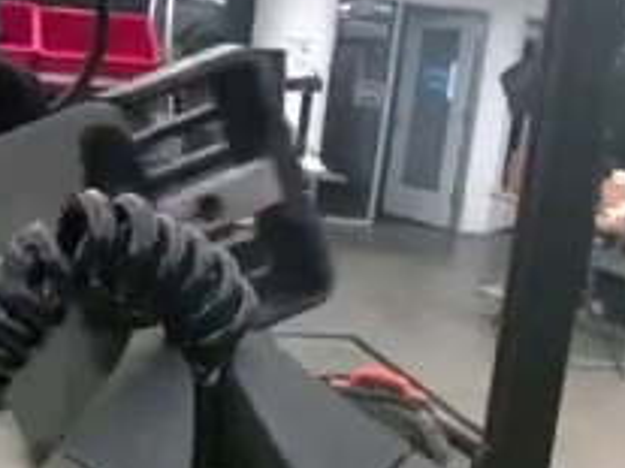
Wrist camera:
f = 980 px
true distance the spot at pixel 140,439 to the spot at pixel 92,418 (cm) ... 0.6
true distance the spot at pixel 215,279 to the spot at pixel 523,324 (cm) ... 57.2
true distance the spot at pixel 4,158 to the spot at pixel 282,209 (cm) ... 5.8
foreground pick, the spot at pixel 523,324 vs the spot at pixel 215,279 ... spot at pixel 215,279
the spot at pixel 400,460/the spot at pixel 4,158 farther from lens ... spot at pixel 4,158
sensor-to-spot at pixel 140,439 distance (cm) ... 7.6
camera range gap the spot at pixel 282,209 over the spot at pixel 92,418 (cm) ... 12.1
